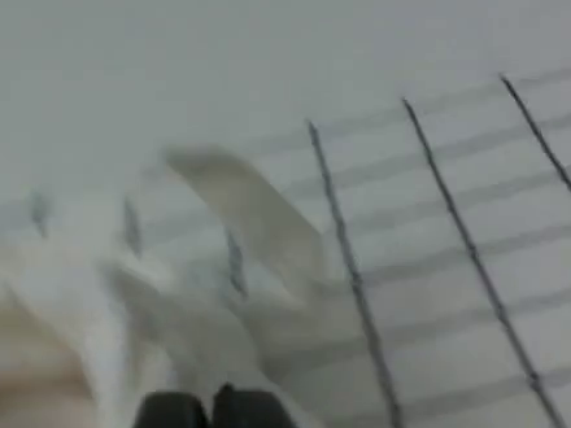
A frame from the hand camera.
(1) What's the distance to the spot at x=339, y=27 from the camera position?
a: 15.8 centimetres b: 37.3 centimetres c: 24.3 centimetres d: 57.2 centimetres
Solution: d
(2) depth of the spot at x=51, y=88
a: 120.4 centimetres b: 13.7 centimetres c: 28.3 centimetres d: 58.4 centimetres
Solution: d
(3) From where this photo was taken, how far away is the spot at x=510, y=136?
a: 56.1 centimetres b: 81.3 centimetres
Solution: a
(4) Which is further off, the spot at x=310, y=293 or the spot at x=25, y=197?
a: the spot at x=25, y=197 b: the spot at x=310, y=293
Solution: a
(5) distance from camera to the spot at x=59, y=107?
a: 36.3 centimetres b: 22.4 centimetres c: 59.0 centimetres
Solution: c
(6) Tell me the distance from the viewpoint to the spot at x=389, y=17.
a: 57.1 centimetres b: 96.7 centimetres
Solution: a
